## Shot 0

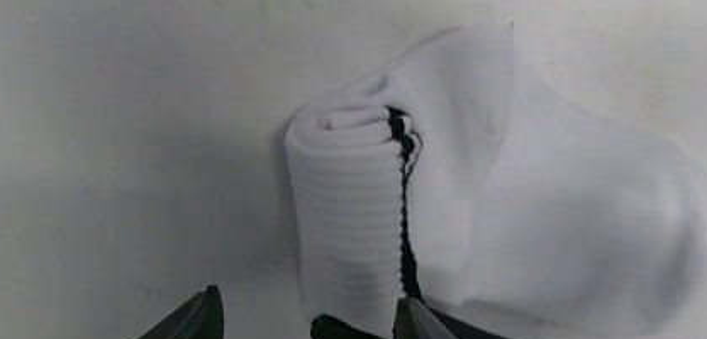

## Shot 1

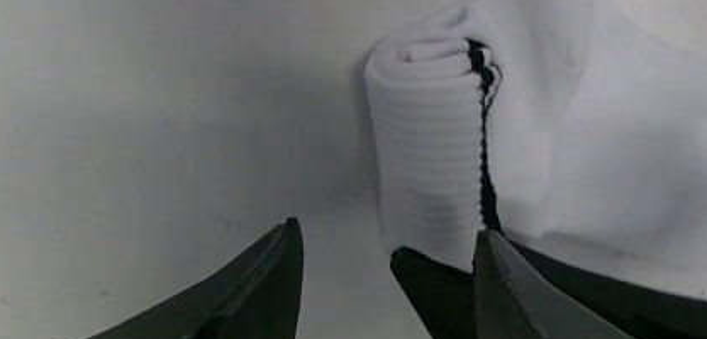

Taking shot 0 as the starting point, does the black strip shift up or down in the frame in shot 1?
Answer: up
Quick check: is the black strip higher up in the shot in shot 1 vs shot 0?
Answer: yes
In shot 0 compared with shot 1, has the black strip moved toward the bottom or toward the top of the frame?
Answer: toward the bottom
